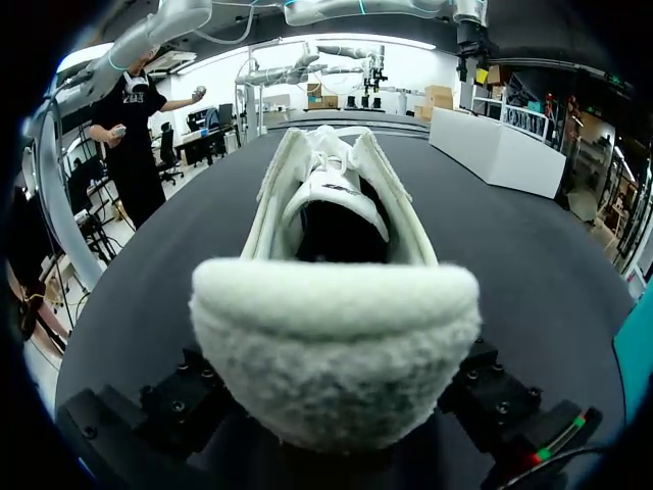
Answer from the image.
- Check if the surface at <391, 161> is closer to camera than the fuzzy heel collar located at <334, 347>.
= No.
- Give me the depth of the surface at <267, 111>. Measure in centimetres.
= 339
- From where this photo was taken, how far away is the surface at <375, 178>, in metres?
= 0.10
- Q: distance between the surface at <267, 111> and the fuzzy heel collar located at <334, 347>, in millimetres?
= 4582
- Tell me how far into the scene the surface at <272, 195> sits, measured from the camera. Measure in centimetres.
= 10
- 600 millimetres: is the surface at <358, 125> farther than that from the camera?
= Yes.
